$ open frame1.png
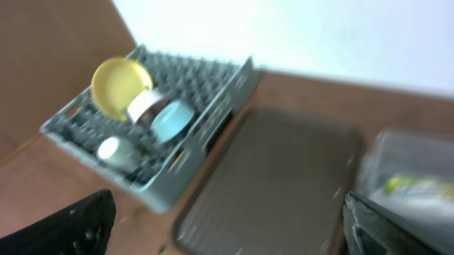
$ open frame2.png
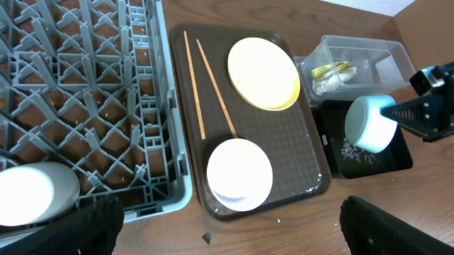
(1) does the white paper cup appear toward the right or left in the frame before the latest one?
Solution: left
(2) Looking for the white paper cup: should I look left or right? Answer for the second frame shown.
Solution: right
